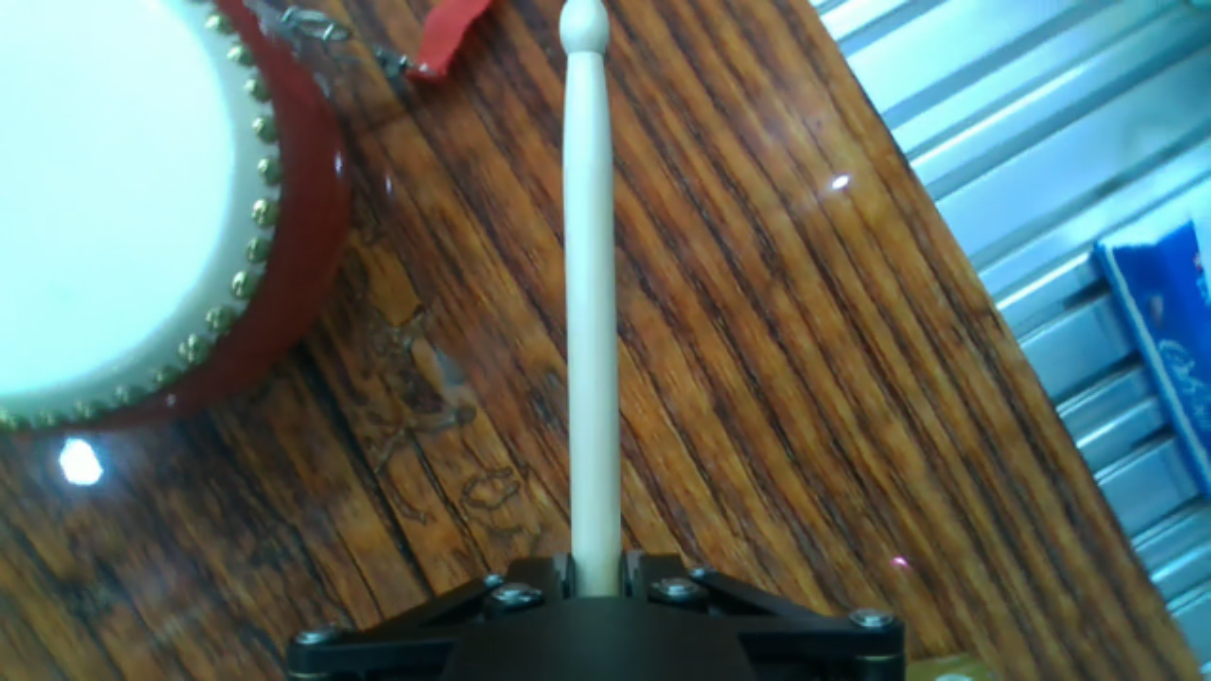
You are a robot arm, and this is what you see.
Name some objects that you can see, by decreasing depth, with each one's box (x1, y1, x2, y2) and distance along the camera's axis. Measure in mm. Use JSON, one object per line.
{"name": "blue packet", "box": [1097, 221, 1211, 494], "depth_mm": 385}
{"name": "red drum", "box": [0, 0, 350, 431], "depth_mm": 269}

